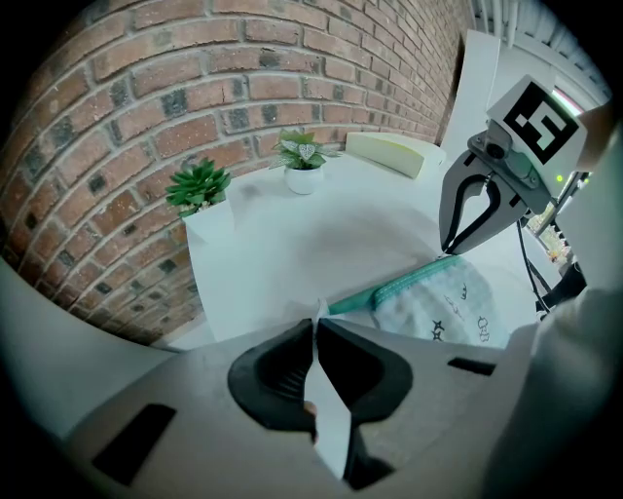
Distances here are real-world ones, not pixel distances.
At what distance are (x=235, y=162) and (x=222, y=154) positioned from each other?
0.031 metres

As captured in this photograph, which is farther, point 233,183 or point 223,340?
point 233,183

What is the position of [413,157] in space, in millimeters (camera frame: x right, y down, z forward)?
(235, -214, 274)

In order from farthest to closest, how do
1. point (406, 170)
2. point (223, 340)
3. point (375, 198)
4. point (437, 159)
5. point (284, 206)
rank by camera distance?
point (437, 159), point (406, 170), point (375, 198), point (284, 206), point (223, 340)

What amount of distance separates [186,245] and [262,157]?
268 mm

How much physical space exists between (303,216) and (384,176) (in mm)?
231

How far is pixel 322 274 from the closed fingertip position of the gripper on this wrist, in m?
0.040

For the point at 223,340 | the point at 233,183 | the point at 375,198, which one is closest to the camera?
the point at 223,340

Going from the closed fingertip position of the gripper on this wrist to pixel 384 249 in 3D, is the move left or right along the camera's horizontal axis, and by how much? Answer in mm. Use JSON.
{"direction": "right", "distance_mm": 73}

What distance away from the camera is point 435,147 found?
39.8 cm

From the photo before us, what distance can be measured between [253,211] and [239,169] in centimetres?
15.4

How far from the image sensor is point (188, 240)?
159mm

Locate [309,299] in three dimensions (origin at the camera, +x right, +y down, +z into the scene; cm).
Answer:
(-0.3, 4.4, 12.1)

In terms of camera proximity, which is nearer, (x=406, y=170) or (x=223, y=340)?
(x=223, y=340)

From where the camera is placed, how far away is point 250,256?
147 mm

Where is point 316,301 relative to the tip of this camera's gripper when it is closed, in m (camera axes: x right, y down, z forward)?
(-0.005, -0.008, 0.010)

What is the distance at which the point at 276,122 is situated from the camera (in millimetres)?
250

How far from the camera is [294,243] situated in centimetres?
16.1

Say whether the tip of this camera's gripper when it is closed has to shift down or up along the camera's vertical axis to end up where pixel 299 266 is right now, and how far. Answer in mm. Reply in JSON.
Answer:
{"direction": "up", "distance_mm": 35}

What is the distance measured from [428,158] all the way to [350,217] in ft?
1.009

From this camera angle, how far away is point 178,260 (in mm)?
289

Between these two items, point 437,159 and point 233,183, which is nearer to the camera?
point 233,183

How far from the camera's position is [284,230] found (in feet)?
0.567

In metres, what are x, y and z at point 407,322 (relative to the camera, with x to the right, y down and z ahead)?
(0.080, 0.063, 0.104)

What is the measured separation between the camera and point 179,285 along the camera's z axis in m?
0.324

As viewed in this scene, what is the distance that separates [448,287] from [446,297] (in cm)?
1.6

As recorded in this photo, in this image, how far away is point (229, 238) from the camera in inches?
6.42
